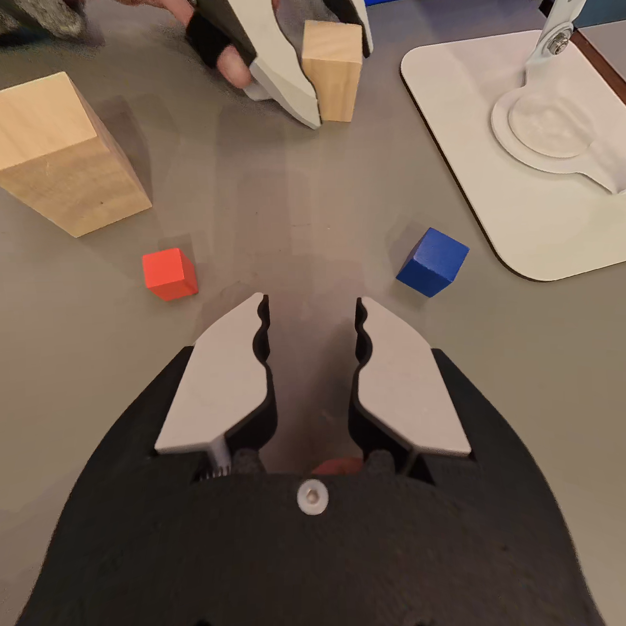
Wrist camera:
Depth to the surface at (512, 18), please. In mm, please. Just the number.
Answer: 252
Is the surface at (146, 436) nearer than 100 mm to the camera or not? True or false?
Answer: True.
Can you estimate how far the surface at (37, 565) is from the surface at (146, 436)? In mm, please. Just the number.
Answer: 130
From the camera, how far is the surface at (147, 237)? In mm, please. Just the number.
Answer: 170
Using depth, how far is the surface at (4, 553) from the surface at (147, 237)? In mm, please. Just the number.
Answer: 169
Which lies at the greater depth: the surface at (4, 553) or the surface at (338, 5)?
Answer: surface at (338, 5)
